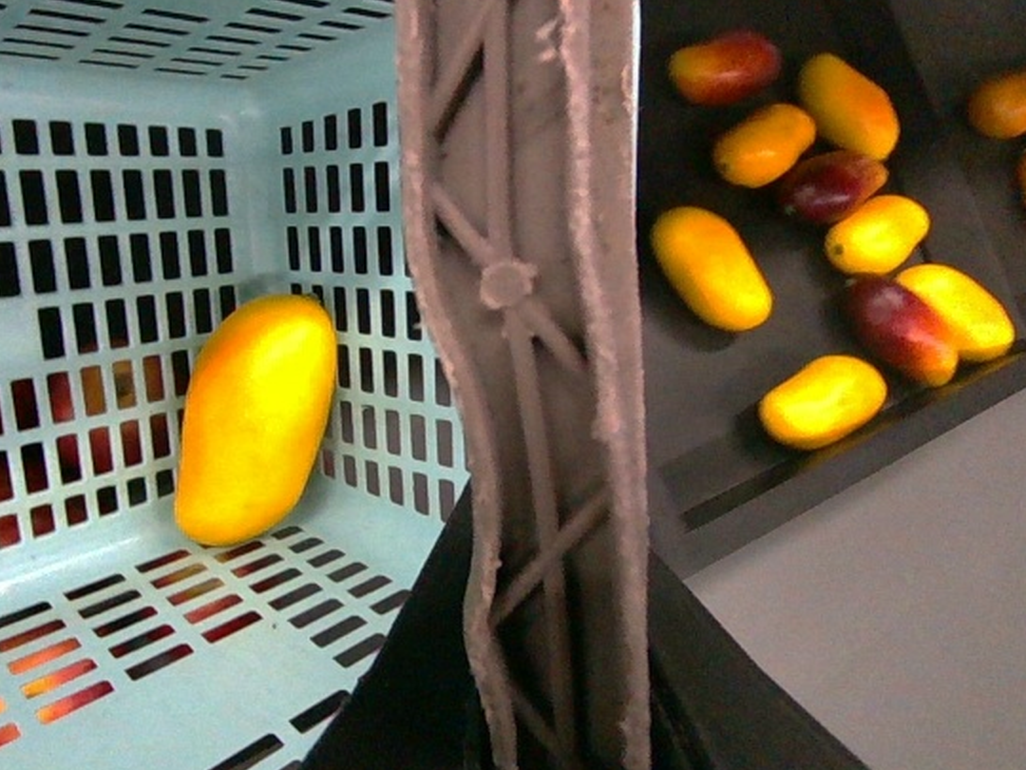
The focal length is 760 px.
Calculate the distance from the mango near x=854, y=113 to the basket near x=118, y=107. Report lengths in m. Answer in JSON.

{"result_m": 0.639}

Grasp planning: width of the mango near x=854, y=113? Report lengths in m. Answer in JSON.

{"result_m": 0.069}

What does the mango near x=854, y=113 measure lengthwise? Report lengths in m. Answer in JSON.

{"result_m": 0.107}

